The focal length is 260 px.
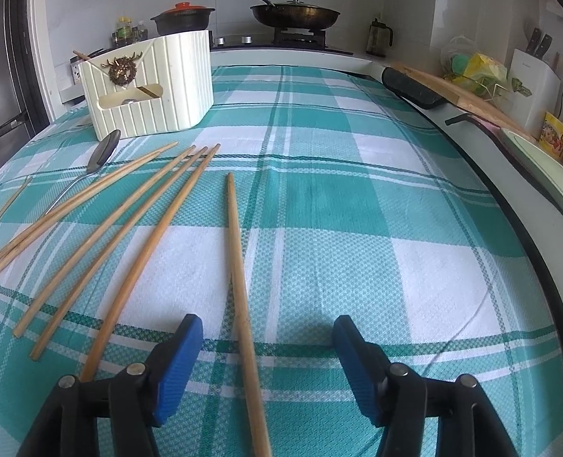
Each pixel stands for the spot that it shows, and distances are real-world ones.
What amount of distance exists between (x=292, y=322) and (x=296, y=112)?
29.5 cm

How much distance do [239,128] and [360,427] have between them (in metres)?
0.301

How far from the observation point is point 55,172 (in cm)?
23.0

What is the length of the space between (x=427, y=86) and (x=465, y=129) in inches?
5.86

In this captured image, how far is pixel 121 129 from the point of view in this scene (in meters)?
0.267

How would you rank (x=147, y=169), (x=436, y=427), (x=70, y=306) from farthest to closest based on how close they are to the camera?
(x=147, y=169) → (x=70, y=306) → (x=436, y=427)

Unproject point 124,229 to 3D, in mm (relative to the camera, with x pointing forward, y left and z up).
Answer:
(157, 111, 1)

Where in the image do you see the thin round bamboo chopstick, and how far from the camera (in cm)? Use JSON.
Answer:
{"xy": [244, 317], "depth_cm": 12.1}

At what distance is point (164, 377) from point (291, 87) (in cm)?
50.3

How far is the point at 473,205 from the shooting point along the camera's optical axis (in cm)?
20.7

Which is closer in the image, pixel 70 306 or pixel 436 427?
pixel 436 427

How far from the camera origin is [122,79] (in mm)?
217

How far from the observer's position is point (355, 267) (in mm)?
147

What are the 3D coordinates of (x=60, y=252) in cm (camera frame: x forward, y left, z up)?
(14.1, 17.0, -1.4)

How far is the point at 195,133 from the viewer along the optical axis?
0.905 ft

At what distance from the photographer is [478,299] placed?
131mm

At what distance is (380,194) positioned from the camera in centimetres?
20.1

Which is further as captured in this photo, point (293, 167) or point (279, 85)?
point (279, 85)
